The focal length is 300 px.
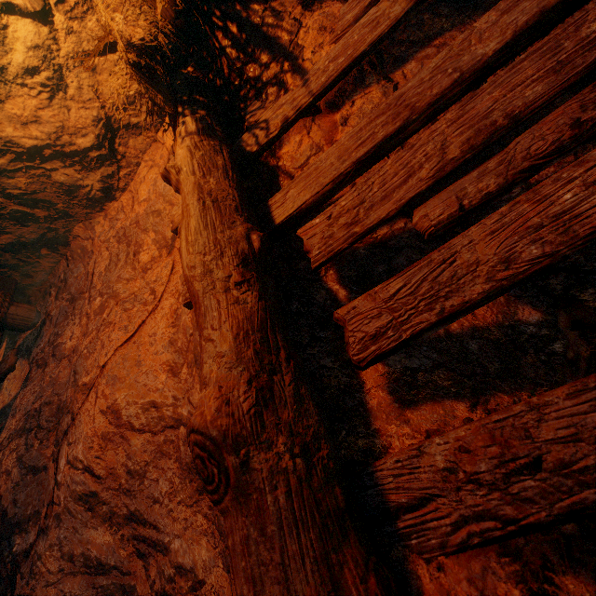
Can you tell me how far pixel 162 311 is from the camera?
8.29 ft

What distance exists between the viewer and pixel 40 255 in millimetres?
3920

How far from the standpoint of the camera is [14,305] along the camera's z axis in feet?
11.7

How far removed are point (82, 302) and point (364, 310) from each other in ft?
12.1

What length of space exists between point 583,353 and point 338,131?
1577mm

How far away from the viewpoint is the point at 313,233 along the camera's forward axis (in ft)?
4.56

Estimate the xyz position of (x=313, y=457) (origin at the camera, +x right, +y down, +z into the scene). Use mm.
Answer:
(42, 436, 814)

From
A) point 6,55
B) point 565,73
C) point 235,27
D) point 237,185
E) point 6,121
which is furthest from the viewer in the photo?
point 6,121

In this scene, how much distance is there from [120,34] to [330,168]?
6.68 feet

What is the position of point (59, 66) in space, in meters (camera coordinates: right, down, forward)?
(-2.00, -1.94, 2.50)

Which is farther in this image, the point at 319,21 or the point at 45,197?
the point at 45,197

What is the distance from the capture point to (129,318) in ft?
8.91

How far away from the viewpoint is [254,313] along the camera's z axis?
3.47 ft

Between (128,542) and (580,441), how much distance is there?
8.47 feet

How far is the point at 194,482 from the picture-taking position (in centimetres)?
180

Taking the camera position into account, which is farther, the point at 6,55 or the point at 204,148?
the point at 6,55

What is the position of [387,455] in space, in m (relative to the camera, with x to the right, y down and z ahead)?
(0.28, 0.48, 0.91)

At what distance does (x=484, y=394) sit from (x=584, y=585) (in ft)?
1.54

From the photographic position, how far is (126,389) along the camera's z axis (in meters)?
2.28

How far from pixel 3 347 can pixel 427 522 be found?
21.4 feet

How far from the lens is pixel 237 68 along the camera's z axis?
2115 mm

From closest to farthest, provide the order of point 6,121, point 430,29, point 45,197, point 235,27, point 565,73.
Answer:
point 565,73 < point 430,29 < point 235,27 < point 6,121 < point 45,197

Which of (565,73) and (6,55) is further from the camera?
(6,55)
